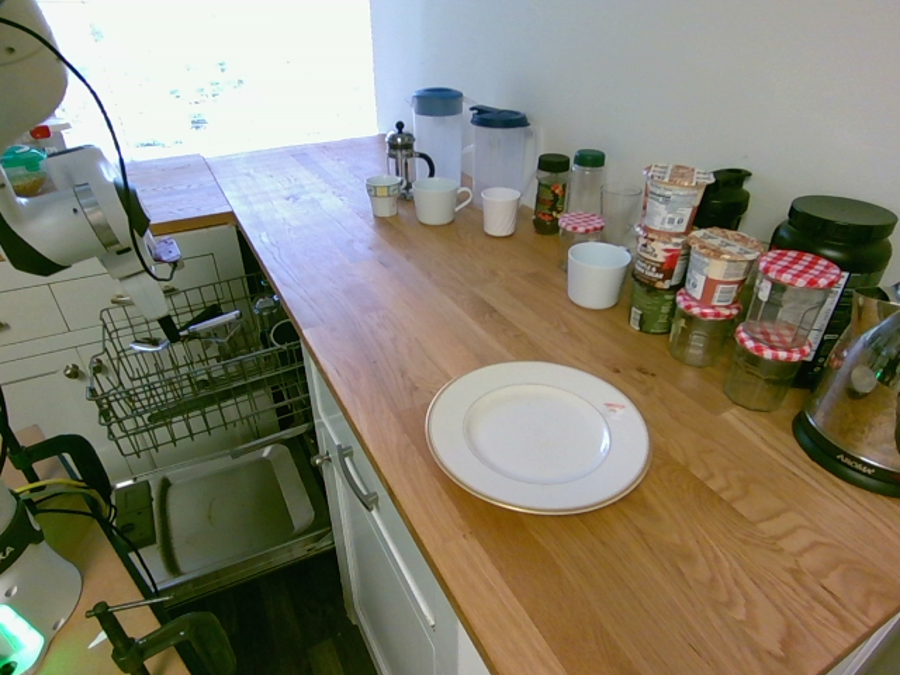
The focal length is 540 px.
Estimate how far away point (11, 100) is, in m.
0.552
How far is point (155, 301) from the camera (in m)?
0.846
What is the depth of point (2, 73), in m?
0.529
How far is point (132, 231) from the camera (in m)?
0.753
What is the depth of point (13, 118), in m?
0.569
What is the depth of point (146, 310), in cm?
84.5
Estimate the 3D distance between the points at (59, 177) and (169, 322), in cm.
28.6
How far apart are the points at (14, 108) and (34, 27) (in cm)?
8.4
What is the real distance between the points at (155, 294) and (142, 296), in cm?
1.7
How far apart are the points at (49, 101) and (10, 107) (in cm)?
3.7
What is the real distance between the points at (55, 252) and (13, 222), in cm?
5.6
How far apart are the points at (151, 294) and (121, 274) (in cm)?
4.8
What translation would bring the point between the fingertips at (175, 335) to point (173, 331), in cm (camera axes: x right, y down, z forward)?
0.5, -0.8, -1.6
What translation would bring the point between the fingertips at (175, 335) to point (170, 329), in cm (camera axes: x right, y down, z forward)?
0.3, -1.0, -2.1
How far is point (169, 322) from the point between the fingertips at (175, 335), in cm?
3.9
